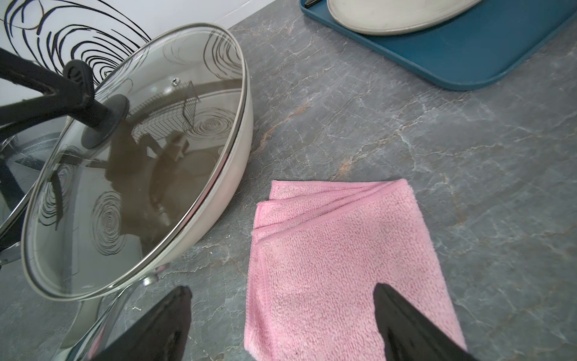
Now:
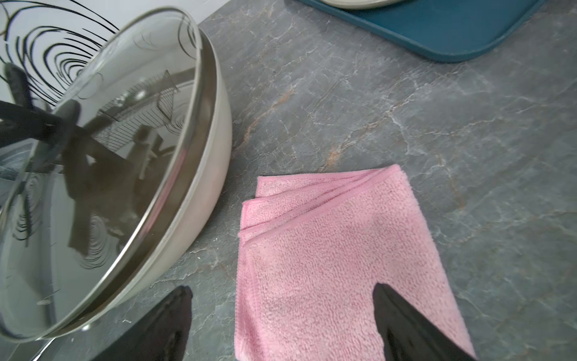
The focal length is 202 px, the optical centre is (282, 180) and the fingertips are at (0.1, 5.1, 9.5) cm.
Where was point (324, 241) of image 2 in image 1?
[334, 244]
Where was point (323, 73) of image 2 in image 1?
[338, 90]
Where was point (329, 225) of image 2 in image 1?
[338, 229]
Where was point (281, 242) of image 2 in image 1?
[293, 242]
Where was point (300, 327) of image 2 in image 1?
[308, 321]
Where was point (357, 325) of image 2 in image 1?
[361, 323]
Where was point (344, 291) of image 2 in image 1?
[351, 291]
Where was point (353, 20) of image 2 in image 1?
[368, 44]
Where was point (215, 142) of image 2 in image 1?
[241, 146]
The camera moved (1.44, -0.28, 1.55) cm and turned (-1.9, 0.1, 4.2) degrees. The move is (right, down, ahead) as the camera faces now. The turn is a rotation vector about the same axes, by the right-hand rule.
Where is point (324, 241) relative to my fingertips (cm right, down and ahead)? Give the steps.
In image 1: (334, 244)
Lens distortion: small
Corrected for the turn = (334, 244) rotated by (1.9, -0.1, -4.2) degrees = (337, 233)
Disparity in x = 337 − 324 = 13 px
Pixels from centre = 337 − 282 = 55 px
Depth = (focal length × move right − pixels from centre × move ahead) / disparity = (202 × 1.44 − 55 × 1.55) / 13 = (290.88 − 85.25) / 13 = 205.63 / 13 = 15.8 cm
Right of the camera ≈ 3.3 cm
Down from the camera ≈ 4.5 cm
Offset = (right, down, depth) − fingertips = (3.3, 4.5, 15.8) − (0.1, 5.1, 9.5) = (3.2, -0.6, 6.3) cm
Would the fingertips close on that exact spot? no
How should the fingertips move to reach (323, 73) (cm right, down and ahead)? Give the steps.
In image 1: (338, 90)
Lens distortion: small
Corrected for the turn = (338, 90) rotated by (1.9, -0.1, -4.2) degrees = (331, 78)
Disparity in x = 331 − 323 = 8 px, too small to triangulate
Depth by eye ≈ 23.4 cm
Right of the camera ≈ 4.7 cm
Down from the camera ≈ -11.5 cm
Offset = (right, down, depth) − fingertips = (4.7, -11.5, 23.4) − (0.1, 5.1, 9.5) = (4.6, -16.6, 13.9) cm
Would the fingertips close on that exact spot? no
